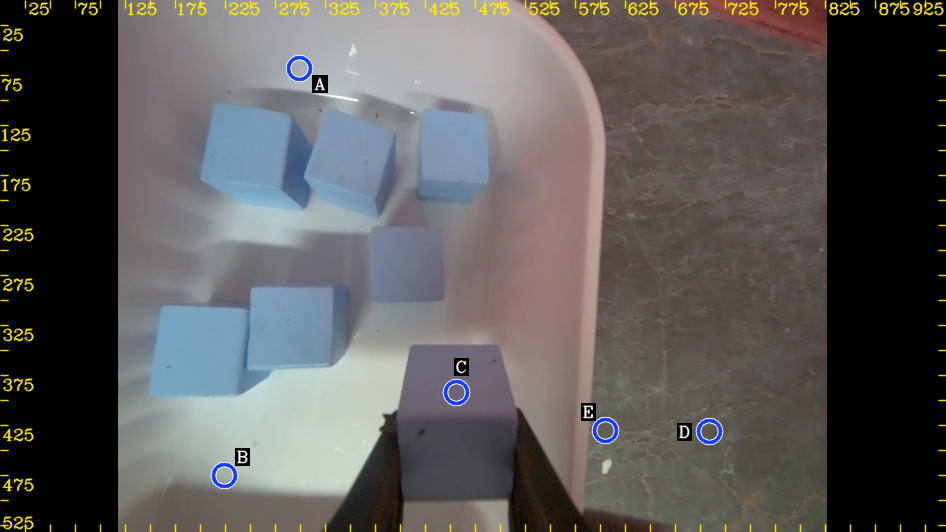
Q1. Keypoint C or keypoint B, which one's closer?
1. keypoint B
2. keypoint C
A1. 2.

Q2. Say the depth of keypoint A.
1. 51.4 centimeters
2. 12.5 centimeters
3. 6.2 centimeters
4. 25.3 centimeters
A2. 2.

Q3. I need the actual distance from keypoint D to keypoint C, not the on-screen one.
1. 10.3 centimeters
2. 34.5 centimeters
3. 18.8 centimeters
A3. 3.

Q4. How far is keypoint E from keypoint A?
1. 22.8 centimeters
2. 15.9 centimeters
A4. 1.

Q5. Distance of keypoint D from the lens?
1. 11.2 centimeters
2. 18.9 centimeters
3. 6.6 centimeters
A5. 2.

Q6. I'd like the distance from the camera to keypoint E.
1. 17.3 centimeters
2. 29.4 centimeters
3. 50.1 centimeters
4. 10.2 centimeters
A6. 1.

